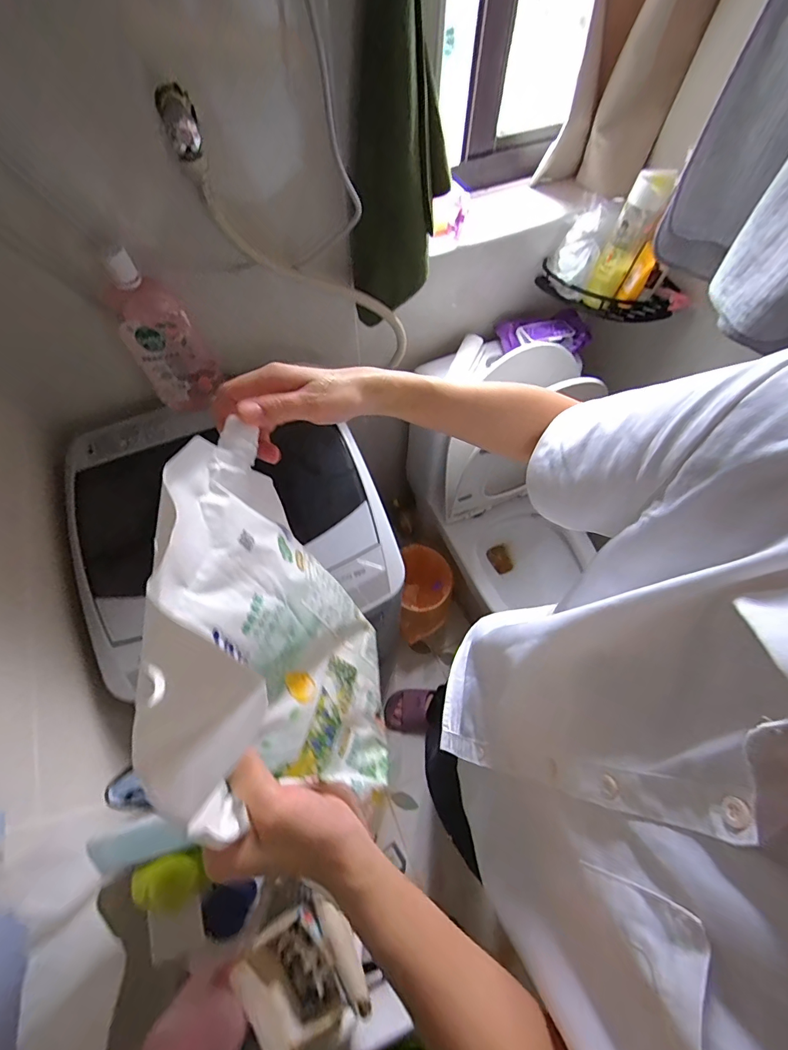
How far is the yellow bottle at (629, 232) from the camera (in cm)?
74.5
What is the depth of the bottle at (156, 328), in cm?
63.0
